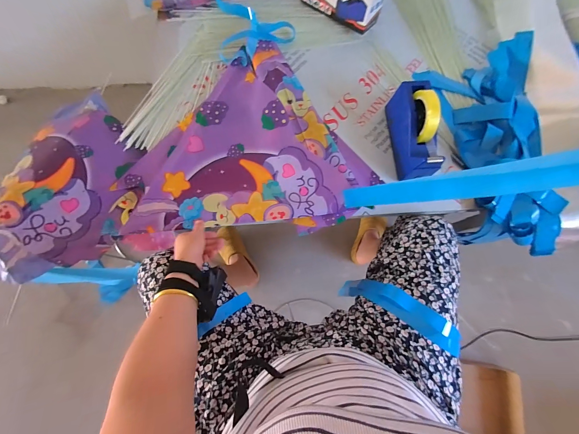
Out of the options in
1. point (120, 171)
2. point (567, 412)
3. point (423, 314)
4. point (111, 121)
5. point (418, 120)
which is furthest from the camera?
point (567, 412)

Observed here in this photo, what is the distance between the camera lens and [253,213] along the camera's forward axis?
1.840ft

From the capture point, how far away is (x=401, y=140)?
0.585 metres

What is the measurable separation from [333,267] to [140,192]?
729 mm

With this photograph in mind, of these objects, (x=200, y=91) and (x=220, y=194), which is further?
(x=200, y=91)

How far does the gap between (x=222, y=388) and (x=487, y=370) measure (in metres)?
1.036

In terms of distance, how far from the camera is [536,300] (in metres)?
1.033

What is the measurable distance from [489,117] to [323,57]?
0.450 metres

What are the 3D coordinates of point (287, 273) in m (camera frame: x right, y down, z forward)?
(-0.009, 0.229, 1.052)

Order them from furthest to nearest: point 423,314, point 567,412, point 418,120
point 567,412
point 418,120
point 423,314

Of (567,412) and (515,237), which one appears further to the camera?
(567,412)

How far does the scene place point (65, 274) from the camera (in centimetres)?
69.3

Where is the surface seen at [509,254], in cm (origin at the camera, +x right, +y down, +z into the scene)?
(86.7, 14.8, 102.0)

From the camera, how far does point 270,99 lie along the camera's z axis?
62.8cm

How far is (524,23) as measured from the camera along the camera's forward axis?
0.704 meters

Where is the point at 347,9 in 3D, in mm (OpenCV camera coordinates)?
(153, -546, 680)

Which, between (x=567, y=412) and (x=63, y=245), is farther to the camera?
(x=567, y=412)

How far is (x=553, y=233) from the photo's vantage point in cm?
61.0

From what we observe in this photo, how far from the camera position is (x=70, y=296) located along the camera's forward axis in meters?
1.000

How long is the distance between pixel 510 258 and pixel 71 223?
4.705ft

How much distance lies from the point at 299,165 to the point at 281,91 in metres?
0.200

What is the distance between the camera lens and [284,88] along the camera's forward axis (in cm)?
63.6

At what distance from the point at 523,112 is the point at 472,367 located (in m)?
0.893
